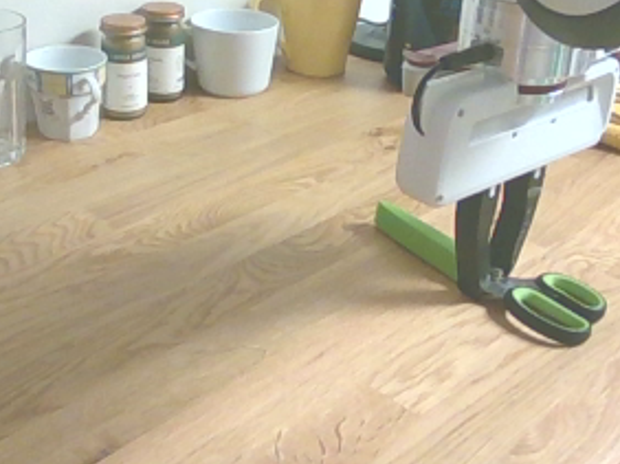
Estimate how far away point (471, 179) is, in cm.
55.4
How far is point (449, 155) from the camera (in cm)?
53.1
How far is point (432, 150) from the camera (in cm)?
52.7
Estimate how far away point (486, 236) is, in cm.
60.3
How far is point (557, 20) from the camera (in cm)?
42.3
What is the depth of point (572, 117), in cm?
60.8
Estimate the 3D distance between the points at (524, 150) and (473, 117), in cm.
6.7
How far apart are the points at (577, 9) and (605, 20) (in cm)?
1.4
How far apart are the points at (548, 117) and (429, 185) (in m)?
0.117
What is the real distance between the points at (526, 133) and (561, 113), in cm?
3.9
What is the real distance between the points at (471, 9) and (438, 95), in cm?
6.8
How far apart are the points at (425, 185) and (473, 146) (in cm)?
4.2
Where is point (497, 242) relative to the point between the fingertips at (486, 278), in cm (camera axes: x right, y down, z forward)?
1.1, -2.6, 0.8
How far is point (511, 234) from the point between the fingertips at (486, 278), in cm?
3.8
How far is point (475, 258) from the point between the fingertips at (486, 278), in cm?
4.6
